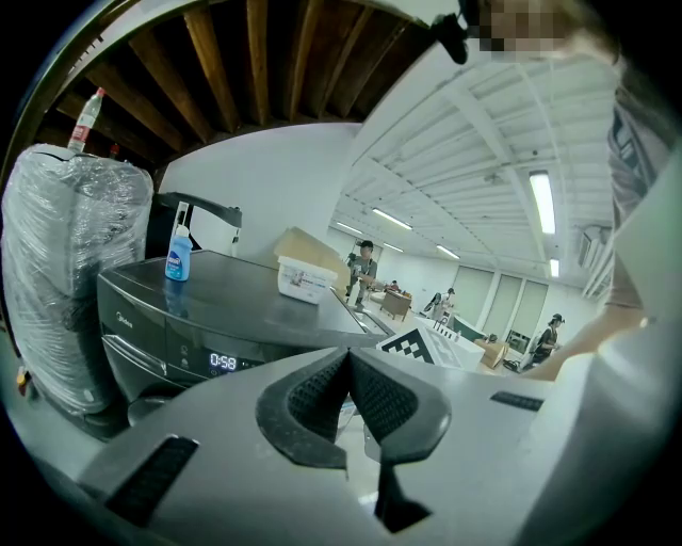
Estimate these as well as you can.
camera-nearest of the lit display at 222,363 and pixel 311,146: lit display at 222,363
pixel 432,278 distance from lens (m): 5.09
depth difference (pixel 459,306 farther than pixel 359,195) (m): 0.99
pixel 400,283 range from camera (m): 5.70
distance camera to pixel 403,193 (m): 2.55
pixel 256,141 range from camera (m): 1.15
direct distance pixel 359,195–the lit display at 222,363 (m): 4.04
